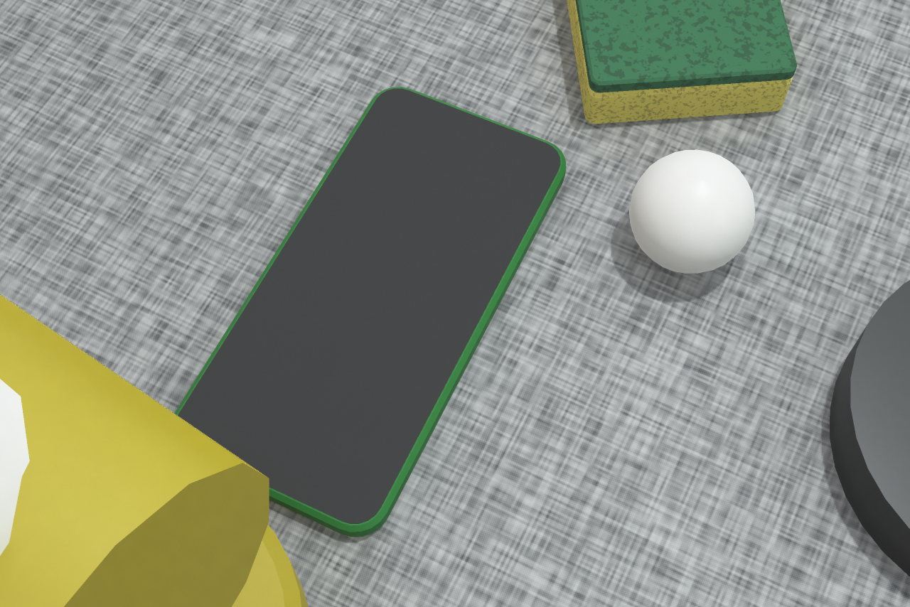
To pick up the ball at pixel 692,211, how wide is it across?
a) 0.039 meters
b) 0.078 meters
=> a)
How far away does the ball at pixel 692,211 sit from the point where this was shot?
a) 1.495 meters
b) 0.377 meters
c) 0.751 meters
=> b)
How far back from the lens is the phone at pixel 375,306?
a) 0.395 meters
b) 0.195 meters
c) 0.802 meters
=> a)
